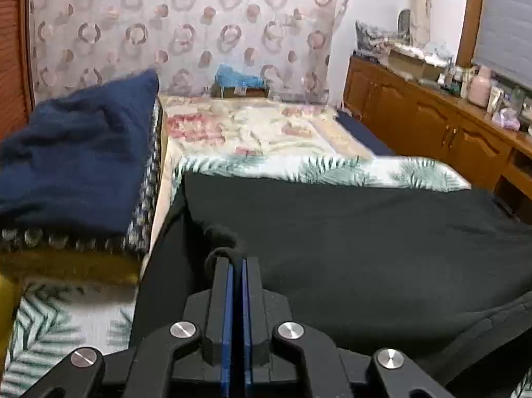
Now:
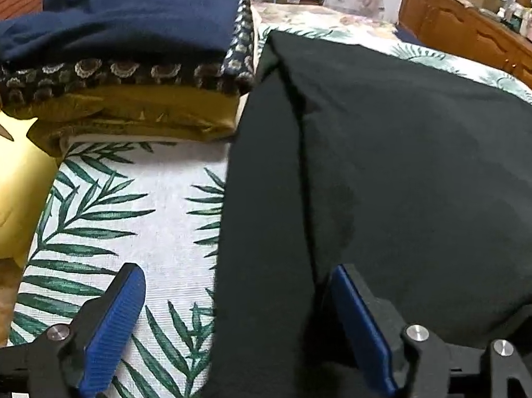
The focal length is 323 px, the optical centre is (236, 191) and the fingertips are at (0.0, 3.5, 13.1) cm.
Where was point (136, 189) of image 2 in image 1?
[73, 323]
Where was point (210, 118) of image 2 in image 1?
[120, 274]
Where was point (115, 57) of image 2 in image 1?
[51, 230]
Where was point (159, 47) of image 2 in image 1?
[78, 229]
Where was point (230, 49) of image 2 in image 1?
[131, 223]
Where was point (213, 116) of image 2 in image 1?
[123, 273]
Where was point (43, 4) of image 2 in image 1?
out of view
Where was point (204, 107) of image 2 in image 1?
[115, 267]
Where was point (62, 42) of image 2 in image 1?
[14, 215]
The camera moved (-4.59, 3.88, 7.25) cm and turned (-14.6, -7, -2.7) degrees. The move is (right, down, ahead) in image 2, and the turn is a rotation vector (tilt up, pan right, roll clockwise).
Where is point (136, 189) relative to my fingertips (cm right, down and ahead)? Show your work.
Match in image 1: (73, 323)
Lens distortion: too large to triangulate
Depth: about 16.0 cm
Right of the camera = (x - centre x) * depth / focal length = (136 - 236) * 16.0 / 323 = -5.0 cm
Down from the camera = (y - centre y) * depth / focal length = (189 - 191) * 16.0 / 323 = -0.1 cm
Offset = (right, down, depth) - fingertips = (-5.0, -0.1, 16.0) - (0.0, 3.5, 13.1) = (-5.0, -3.6, 2.9) cm
If I closed now, would that point be between the fingertips? no
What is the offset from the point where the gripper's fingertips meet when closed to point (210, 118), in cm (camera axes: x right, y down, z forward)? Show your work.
Match in image 1: (120, 274)
Lens distortion: too large to triangulate
Depth: about 17.3 cm
Right of the camera = (x - centre x) * depth / focal length = (210 - 236) * 17.3 / 323 = -1.4 cm
Down from the camera = (y - centre y) * depth / focal length = (118 - 191) * 17.3 / 323 = -3.9 cm
Offset = (right, down, depth) - fingertips = (-1.4, -3.9, 17.3) - (0.0, 3.5, 13.1) = (-1.4, -7.4, 4.2) cm
If I closed now, would that point be between the fingertips? no
